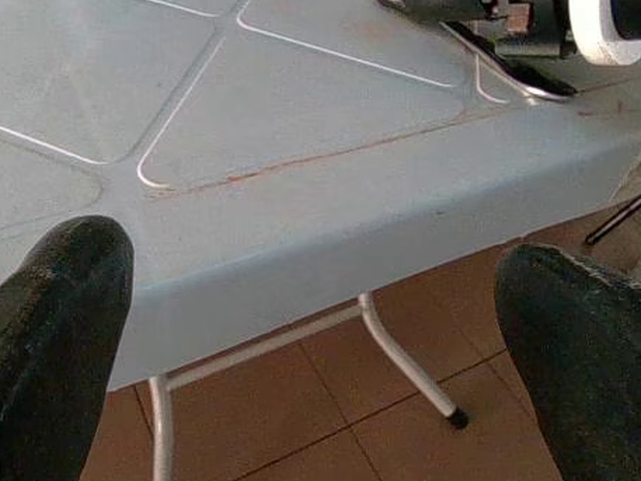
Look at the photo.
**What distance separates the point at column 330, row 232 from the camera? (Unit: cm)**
16.1

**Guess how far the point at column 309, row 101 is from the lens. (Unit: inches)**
8.0

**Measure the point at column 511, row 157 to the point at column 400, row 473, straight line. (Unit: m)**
0.761

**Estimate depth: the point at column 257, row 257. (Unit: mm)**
151

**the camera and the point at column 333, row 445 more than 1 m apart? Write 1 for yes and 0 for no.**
0

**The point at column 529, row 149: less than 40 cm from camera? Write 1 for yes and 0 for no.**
1

